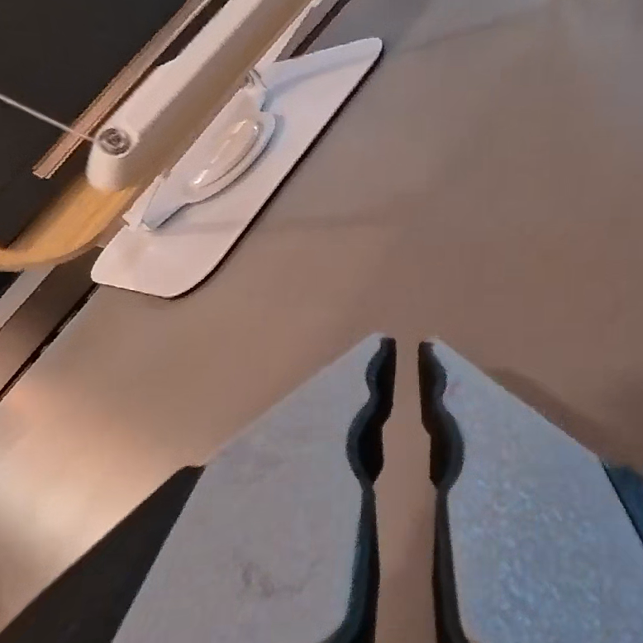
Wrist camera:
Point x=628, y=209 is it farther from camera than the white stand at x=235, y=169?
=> No.
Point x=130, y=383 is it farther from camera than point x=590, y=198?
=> Yes.
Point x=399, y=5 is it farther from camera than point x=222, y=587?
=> Yes.
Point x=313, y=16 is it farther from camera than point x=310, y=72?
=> Yes.
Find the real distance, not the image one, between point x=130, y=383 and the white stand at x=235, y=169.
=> 6.3 inches.
